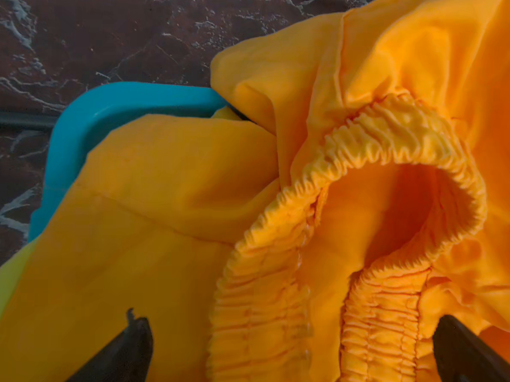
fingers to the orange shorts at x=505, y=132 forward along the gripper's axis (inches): 2
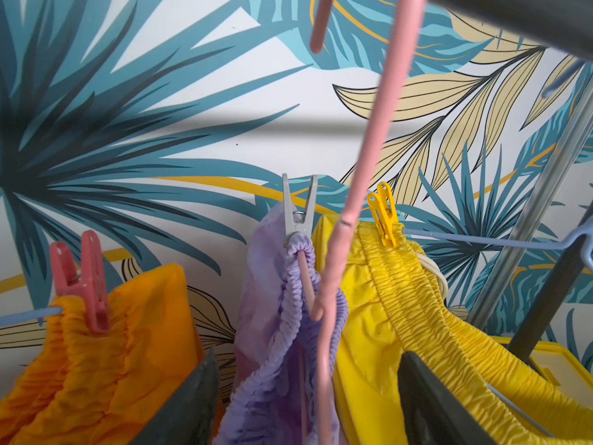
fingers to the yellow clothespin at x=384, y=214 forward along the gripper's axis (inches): 6
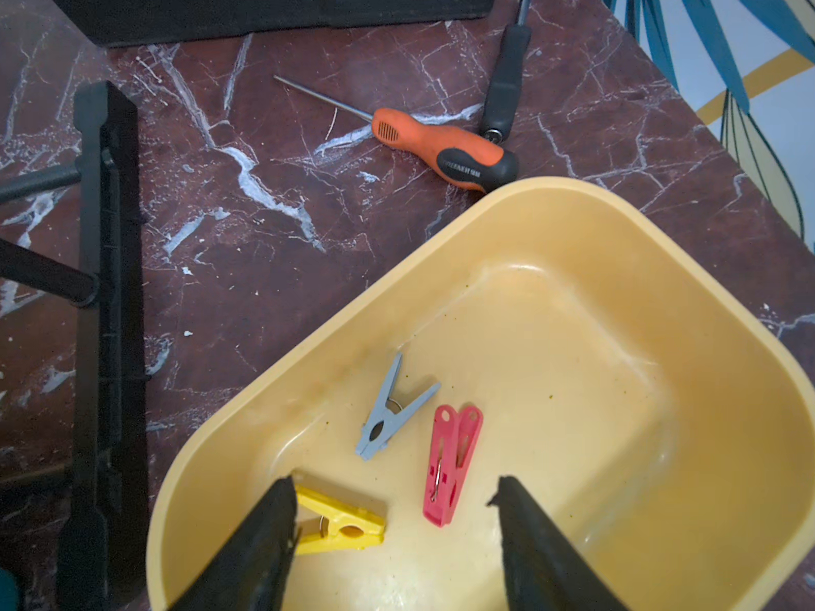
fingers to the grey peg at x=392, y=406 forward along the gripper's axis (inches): 3
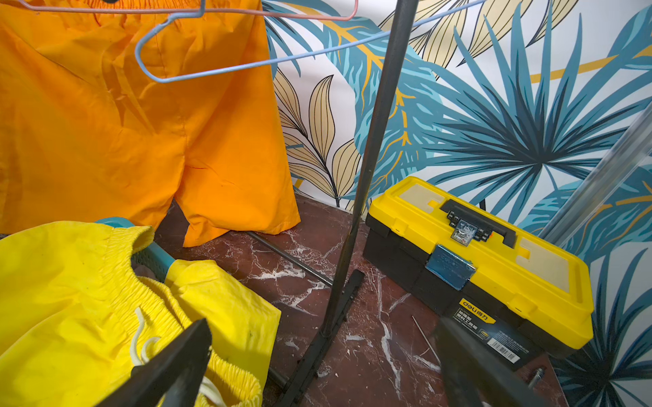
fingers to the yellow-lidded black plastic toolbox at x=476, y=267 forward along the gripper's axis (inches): 9
